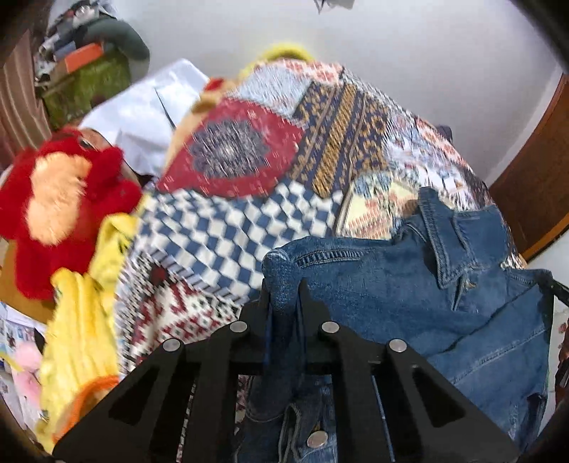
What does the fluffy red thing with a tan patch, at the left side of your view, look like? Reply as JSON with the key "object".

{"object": "plush toy"}

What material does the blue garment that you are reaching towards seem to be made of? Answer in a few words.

Denim fabric

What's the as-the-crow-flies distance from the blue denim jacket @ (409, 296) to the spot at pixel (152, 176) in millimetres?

438

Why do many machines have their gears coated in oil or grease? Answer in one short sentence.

Oil or grease reduces friction and wear between the moving teeth.

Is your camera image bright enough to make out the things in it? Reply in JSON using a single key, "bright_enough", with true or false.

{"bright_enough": true}

